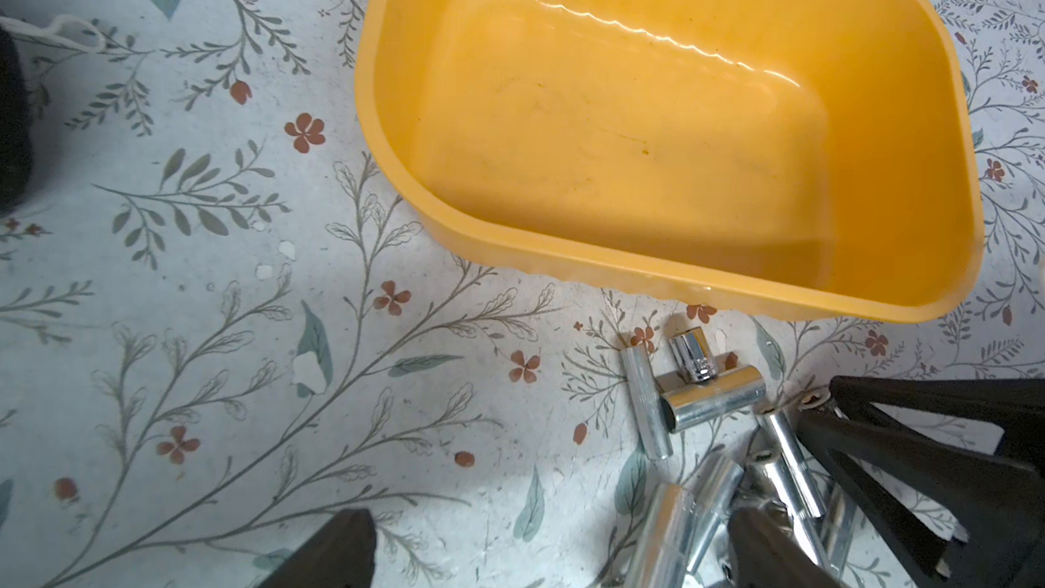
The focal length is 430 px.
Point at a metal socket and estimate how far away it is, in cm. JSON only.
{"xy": [659, 561], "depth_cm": 16.1}
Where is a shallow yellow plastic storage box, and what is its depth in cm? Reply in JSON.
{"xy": [659, 99], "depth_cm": 22.4}
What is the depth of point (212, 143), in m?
0.179
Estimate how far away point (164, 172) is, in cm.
17.3
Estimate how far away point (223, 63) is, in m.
0.187
